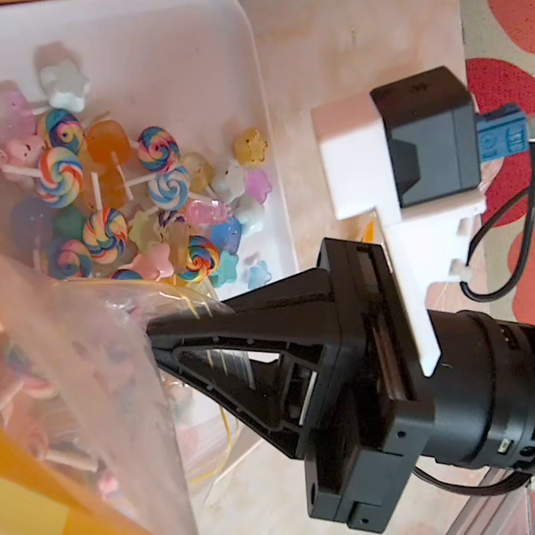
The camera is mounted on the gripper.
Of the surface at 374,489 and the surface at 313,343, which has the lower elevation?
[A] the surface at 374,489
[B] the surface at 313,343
B
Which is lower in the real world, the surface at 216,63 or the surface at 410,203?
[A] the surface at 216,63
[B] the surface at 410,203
A
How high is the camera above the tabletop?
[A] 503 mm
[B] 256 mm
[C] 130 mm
B
